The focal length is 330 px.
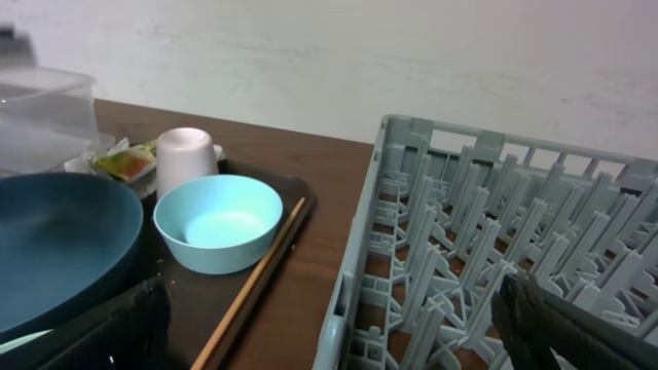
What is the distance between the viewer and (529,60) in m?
0.51

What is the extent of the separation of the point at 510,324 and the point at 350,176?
0.42 meters

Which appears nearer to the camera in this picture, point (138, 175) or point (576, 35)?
point (138, 175)

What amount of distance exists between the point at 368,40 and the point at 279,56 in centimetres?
15.4

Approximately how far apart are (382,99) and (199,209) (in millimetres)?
362

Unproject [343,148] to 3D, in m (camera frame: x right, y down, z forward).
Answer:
(0.031, -0.061, 0.588)

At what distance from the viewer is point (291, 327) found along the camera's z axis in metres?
0.27

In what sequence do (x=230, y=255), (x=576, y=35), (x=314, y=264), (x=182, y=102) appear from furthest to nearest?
(x=182, y=102), (x=576, y=35), (x=314, y=264), (x=230, y=255)

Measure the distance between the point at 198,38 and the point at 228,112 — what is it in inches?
5.39

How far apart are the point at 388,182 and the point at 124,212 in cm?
31.8

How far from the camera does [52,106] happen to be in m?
0.39

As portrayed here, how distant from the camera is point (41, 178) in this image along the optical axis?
334 mm

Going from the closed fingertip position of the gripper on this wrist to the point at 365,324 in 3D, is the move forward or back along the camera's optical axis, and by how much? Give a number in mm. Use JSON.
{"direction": "forward", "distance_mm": 178}

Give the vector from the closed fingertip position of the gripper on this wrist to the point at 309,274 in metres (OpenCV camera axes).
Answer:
(-0.015, 0.053, 0.226)

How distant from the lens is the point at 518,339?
8.5 cm

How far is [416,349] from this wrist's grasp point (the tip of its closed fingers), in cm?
17.0

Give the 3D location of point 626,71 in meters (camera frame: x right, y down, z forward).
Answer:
(0.446, -0.166, 0.490)

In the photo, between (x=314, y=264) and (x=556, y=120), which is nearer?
(x=314, y=264)

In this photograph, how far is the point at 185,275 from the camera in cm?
30.1

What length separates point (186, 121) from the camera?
2.027ft

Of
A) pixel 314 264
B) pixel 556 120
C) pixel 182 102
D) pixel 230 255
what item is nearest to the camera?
pixel 230 255

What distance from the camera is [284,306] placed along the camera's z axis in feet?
0.94

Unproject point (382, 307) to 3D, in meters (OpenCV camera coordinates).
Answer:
(0.049, 0.108, 0.289)

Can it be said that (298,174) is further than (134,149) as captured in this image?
Yes

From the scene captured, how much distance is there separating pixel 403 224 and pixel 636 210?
28.2 centimetres

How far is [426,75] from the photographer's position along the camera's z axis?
54.4 cm

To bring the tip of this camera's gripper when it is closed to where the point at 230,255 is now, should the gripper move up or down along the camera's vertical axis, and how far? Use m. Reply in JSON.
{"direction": "down", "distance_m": 0.026}
